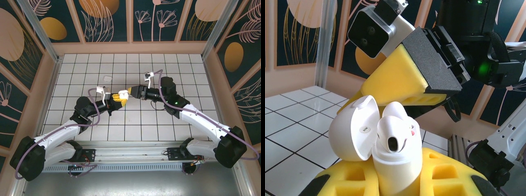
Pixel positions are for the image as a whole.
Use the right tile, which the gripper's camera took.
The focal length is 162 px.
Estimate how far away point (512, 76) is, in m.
0.219
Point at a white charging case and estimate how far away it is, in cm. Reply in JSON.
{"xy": [398, 163], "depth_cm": 5.9}
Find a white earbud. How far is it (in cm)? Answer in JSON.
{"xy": [393, 133], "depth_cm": 5.9}
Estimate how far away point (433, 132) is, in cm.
77.2
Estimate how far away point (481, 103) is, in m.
0.679
